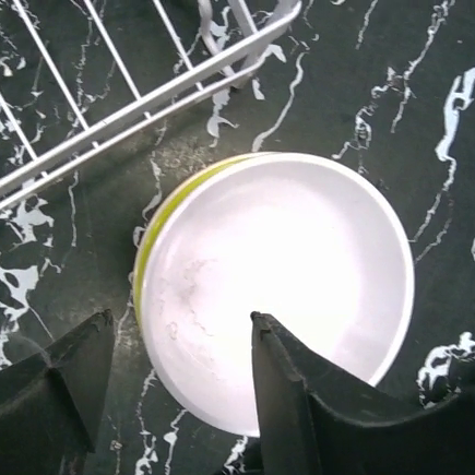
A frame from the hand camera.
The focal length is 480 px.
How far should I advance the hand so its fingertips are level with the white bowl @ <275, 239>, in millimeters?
About 49 mm, forward only.

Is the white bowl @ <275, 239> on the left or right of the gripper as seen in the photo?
Pretty sure it's right.

